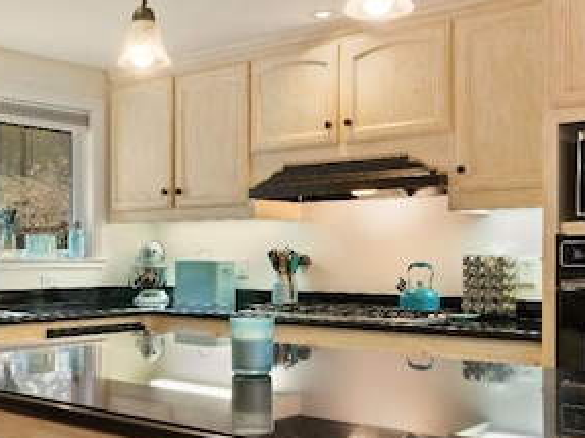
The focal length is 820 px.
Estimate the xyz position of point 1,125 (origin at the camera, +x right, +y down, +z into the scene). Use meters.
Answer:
(-1.61, -0.52, 4.44)

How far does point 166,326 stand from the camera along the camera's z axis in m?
4.33

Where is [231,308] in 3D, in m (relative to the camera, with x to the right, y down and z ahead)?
(-0.35, 0.51, 4.60)

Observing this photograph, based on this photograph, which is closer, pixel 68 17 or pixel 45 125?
pixel 68 17

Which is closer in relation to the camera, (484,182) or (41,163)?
(484,182)

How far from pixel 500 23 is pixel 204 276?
205 centimetres

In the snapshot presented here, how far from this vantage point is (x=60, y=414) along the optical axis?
1454mm

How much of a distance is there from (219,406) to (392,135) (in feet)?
8.66

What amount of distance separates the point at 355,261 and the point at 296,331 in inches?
30.9

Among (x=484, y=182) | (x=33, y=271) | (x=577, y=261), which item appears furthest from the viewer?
(x=33, y=271)

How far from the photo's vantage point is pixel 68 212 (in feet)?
16.0

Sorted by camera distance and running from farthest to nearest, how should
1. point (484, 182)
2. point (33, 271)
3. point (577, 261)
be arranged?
point (33, 271), point (484, 182), point (577, 261)

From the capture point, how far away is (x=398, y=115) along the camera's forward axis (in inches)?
155

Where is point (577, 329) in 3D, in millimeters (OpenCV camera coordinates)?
(1020, 402, 3084)

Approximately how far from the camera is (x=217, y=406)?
4.86 ft

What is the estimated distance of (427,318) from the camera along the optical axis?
372 cm

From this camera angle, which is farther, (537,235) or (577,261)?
(537,235)

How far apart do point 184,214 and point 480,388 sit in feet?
10.0

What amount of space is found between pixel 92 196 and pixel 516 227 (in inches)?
95.8

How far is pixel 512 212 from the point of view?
156 inches

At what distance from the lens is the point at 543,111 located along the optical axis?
3.35 m

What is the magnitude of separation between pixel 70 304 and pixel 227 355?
2.67 metres

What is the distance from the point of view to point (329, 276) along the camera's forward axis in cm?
458
